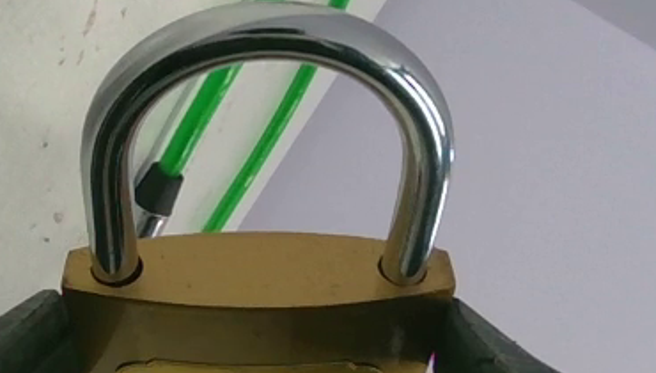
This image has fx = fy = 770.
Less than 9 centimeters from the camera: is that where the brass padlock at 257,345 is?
no
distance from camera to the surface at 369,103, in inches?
35.9
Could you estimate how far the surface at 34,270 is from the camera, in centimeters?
30.6
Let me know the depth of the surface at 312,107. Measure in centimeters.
81.9
